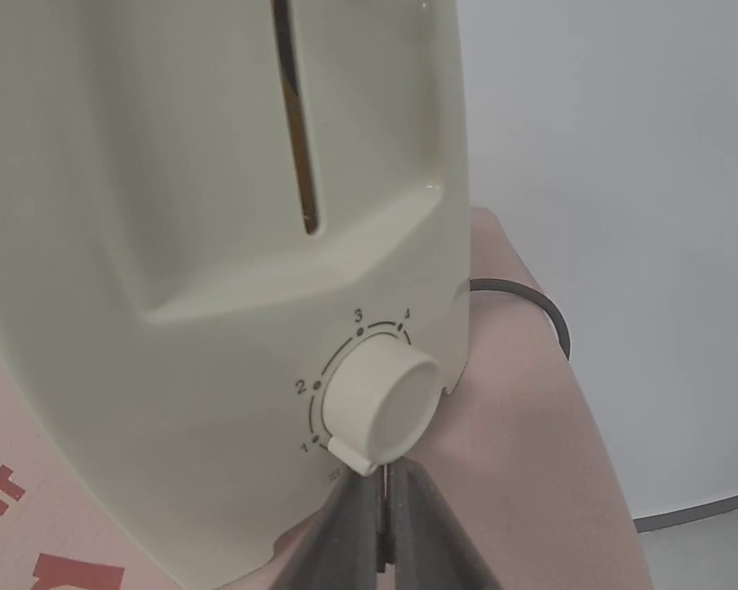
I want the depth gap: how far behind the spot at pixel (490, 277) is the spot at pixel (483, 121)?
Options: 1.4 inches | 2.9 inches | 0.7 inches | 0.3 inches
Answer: 2.9 inches
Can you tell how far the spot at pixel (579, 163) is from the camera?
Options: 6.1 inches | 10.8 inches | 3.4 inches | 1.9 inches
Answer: 10.8 inches
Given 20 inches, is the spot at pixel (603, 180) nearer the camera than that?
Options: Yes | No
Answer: Yes
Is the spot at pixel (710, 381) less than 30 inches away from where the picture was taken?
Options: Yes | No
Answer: Yes
